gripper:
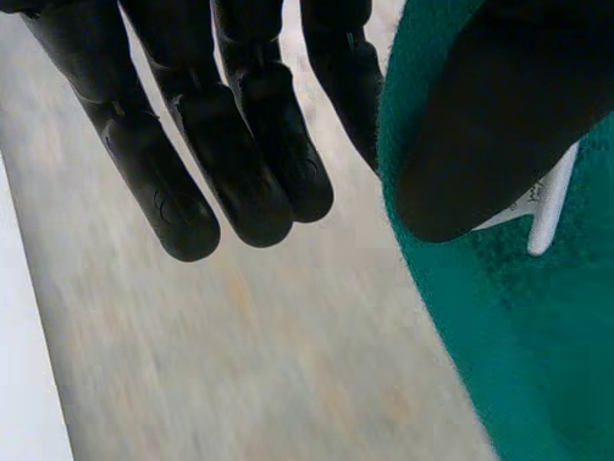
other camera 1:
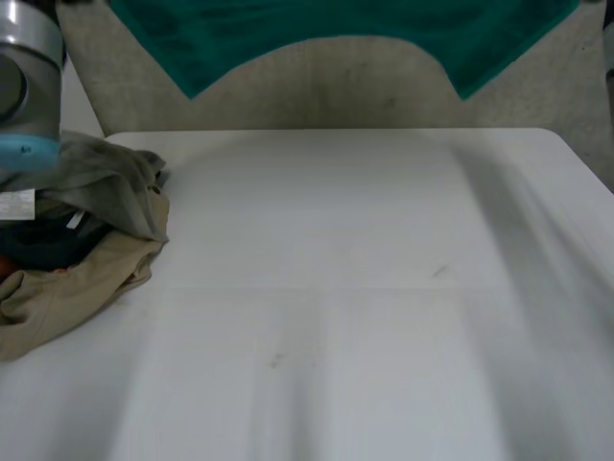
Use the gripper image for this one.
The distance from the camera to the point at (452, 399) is 18 inches.
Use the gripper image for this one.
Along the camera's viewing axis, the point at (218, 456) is 19 inches out.
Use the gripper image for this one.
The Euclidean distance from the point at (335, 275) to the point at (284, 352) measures 4 inches.
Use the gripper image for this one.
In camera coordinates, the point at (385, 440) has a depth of 18 inches.
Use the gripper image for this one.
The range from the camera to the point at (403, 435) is 18 inches.
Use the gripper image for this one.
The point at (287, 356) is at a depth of 20 inches.
